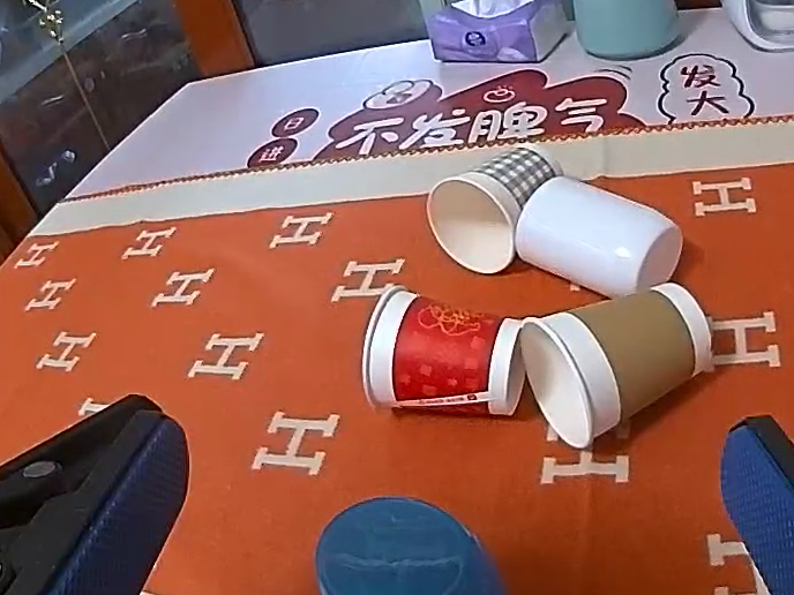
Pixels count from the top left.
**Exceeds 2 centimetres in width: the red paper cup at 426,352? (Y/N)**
Y

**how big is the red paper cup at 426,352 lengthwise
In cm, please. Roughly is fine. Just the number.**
9

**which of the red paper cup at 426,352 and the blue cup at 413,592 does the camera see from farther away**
red paper cup

